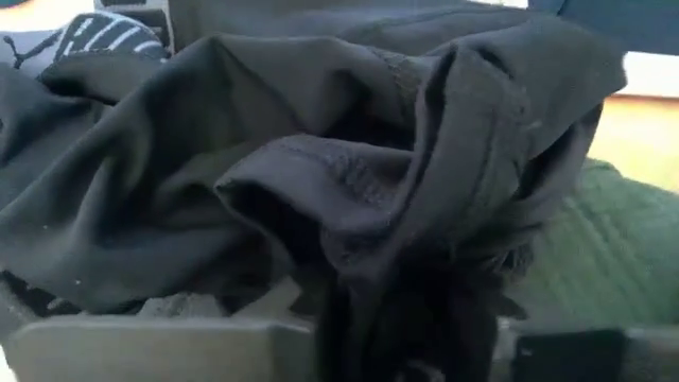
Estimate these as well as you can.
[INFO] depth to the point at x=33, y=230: 8.5 cm
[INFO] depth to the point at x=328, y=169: 7.8 cm
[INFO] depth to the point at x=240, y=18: 14.0 cm
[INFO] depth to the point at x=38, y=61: 13.1 cm
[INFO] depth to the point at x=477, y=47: 7.9 cm
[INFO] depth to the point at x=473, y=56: 7.5 cm
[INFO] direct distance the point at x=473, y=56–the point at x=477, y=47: 0.7 cm
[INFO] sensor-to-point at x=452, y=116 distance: 7.2 cm
